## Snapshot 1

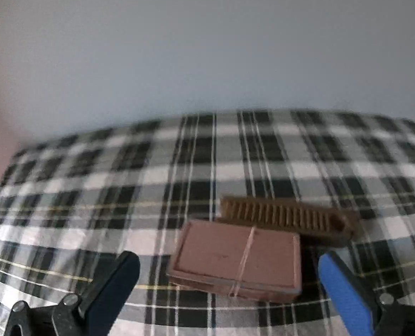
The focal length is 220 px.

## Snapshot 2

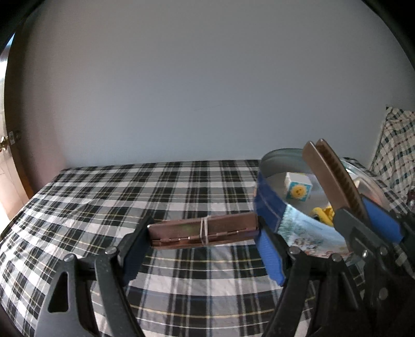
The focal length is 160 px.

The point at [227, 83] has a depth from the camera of 33.5 cm.
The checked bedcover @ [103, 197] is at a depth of 28.9 cm.
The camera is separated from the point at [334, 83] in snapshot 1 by 24.3 cm.
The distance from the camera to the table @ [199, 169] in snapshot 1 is 20.1 cm.
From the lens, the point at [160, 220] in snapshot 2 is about 23.7 cm away.
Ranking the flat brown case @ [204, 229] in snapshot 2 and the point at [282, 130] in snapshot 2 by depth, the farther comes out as the point at [282, 130] in snapshot 2.
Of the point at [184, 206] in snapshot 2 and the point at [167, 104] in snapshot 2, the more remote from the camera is the point at [167, 104] in snapshot 2.
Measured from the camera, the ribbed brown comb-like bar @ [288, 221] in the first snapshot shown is 13.2 cm away.
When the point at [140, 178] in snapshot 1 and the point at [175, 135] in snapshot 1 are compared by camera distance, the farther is the point at [175, 135] in snapshot 1.
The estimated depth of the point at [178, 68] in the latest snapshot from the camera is 31.5 cm.
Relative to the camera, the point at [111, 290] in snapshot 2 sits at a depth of 4.3 cm.
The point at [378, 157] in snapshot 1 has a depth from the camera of 18.9 cm.
